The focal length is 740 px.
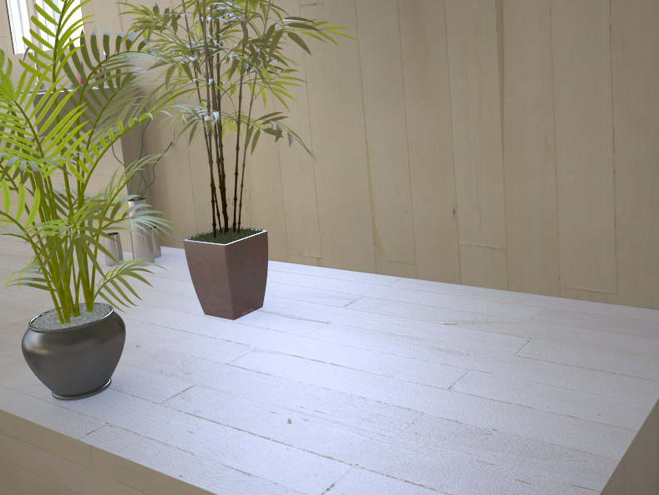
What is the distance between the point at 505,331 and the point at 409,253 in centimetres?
65

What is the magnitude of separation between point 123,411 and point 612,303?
1476mm

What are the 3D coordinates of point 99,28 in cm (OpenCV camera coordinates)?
(-110, -105, 352)

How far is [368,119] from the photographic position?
2703 mm

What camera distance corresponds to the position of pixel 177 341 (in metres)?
2.35

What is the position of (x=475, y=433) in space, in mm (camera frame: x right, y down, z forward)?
(318, 402, 1635)

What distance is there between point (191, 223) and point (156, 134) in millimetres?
449

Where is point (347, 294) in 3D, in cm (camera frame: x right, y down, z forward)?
(7, 17, 264)

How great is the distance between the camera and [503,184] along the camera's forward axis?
2.44 meters

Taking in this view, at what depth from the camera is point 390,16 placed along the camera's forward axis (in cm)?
254

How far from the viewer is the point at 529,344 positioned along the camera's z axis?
206cm

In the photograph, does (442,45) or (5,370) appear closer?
(5,370)

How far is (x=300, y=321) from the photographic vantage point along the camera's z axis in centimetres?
242

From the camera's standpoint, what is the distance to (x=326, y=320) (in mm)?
2409

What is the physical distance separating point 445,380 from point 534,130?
35.4 inches

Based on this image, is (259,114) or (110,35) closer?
(259,114)

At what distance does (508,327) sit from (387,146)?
84 cm

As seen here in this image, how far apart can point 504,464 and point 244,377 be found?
2.60 feet

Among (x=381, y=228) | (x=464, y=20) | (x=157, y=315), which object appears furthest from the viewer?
(x=381, y=228)

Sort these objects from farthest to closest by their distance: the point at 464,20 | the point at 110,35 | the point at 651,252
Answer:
1. the point at 110,35
2. the point at 464,20
3. the point at 651,252

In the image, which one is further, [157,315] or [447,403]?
[157,315]

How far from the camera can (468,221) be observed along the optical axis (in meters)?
2.56

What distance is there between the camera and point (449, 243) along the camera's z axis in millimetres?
2625
